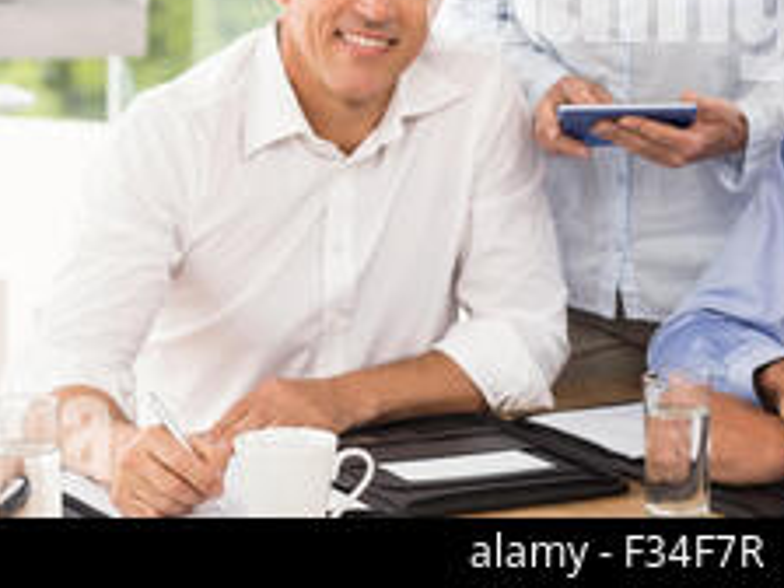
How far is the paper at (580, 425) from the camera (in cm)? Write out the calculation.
Edges: (529, 420), (644, 406)
Actual size ≈ 12.4 cm
Apparent size = √((644 − 529)² + (420 − 406)²) = 116 px
Focal length ≈ 2120 px
Depth = focal length × actual size / apparent size = 2120 × 12.4 / 116 = 226.6 cm
